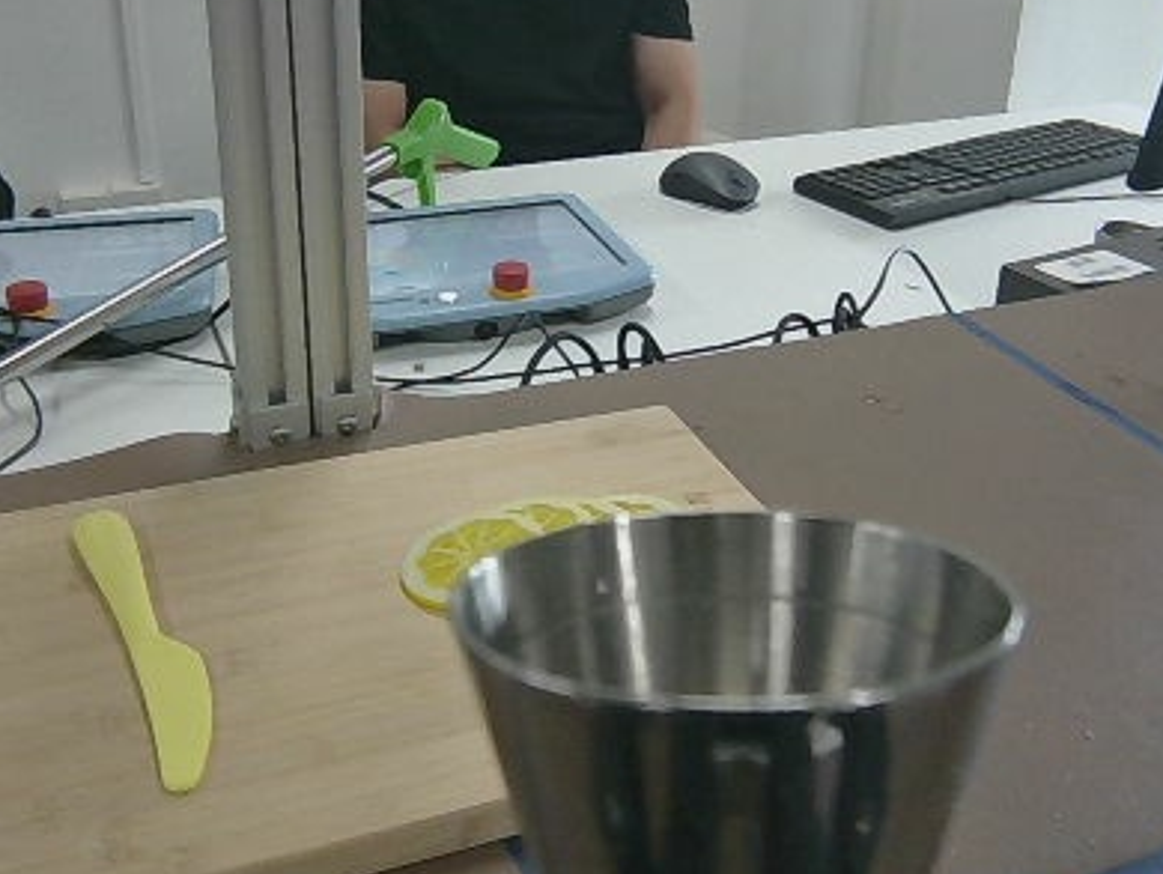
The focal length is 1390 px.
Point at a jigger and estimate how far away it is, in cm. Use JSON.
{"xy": [708, 669], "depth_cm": 14.7}
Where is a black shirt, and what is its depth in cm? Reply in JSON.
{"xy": [502, 13], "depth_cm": 170.1}
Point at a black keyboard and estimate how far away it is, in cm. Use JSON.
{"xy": [937, 183], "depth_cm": 138.4}
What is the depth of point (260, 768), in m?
0.45
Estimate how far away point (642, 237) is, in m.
1.27
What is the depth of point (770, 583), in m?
0.15
